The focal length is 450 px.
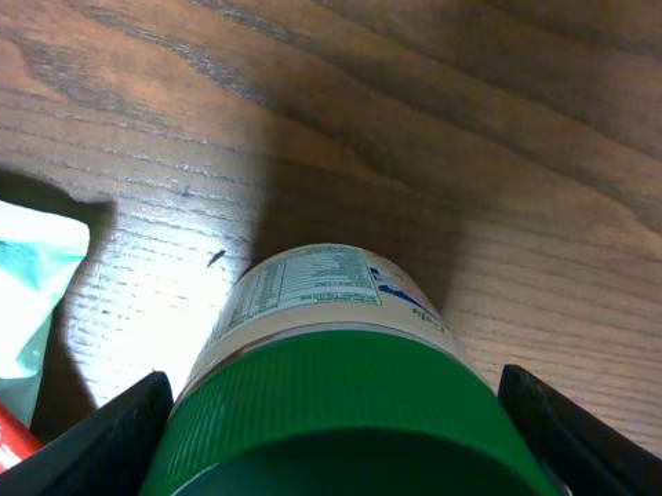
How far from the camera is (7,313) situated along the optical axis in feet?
0.37

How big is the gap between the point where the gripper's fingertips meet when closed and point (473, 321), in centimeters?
6.6

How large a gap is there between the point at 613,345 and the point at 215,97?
5.73 inches

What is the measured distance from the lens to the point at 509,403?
83 mm

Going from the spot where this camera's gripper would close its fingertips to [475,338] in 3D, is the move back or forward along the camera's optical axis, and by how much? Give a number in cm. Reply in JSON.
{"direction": "forward", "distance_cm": 4.8}

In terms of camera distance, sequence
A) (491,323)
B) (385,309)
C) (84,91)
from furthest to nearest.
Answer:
(491,323) → (84,91) → (385,309)

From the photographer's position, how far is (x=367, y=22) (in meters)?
0.12

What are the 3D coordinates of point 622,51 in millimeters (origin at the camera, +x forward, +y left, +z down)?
(124, -81, -55)

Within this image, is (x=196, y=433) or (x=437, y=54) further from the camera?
(x=437, y=54)

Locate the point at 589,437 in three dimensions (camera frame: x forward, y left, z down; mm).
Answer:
(65, -37, 27)

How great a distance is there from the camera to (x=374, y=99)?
123mm

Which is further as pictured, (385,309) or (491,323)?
(491,323)

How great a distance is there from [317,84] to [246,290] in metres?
0.06

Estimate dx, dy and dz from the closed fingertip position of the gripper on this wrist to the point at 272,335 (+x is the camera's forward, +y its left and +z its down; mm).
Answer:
(-17, 9, -19)

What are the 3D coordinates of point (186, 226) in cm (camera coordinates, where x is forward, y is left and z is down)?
(12.9, 4.2, -0.6)

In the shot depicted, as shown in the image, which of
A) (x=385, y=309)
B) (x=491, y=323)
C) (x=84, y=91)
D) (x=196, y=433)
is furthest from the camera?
(x=491, y=323)

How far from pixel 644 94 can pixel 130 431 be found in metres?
0.15

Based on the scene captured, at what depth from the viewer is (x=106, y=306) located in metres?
0.13

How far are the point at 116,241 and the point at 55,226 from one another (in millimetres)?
16

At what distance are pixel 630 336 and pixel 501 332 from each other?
0.04 metres

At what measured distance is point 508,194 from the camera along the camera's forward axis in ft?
0.43

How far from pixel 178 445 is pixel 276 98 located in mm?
91

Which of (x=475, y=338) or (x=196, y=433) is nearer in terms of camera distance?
(x=196, y=433)

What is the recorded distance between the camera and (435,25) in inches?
4.70

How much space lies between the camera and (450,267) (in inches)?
5.37

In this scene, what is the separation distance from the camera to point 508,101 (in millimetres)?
125

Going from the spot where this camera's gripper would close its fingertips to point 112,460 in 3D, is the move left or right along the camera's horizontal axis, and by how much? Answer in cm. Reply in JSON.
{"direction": "left", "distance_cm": 3.2}
